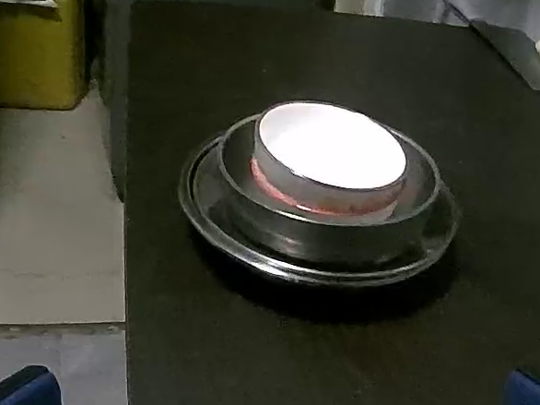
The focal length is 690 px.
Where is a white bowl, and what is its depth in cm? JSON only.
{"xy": [328, 159], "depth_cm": 37.1}
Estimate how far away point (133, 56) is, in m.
0.611
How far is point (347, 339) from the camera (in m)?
0.361
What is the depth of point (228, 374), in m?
0.331
